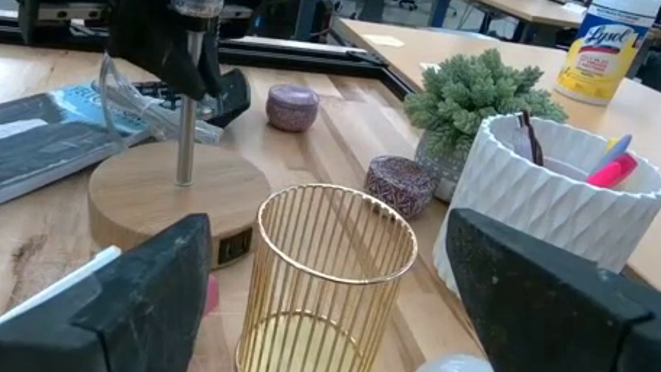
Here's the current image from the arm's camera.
**Question:** does the point at 521,48 exceed 2500 mm in distance from the camera
**Answer:** No

**Question:** depth of the point at 112,26
In millimetres, please. Just the number.
**Answer:** 309

**Question:** Depth estimate for the point at 19,282, please. In millimetres, please. Just the number.
**Answer:** 277

**Question:** Camera-to-point at 10,90 range, in millimetres? Just the number.
**Answer:** 490

